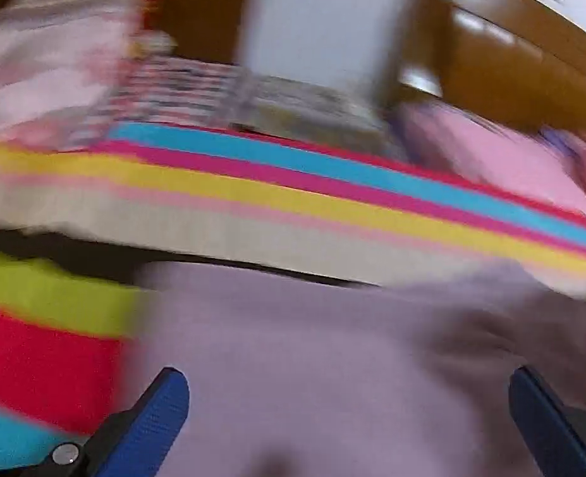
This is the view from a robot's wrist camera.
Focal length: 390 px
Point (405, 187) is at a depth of 18 inches.
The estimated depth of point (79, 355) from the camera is 8 inches.
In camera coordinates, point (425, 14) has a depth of 48 inches.
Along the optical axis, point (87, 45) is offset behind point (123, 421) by 29 inches.
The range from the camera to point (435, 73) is 53 inches.
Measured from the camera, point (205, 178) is 15 inches away.
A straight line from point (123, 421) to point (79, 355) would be 6 inches long.
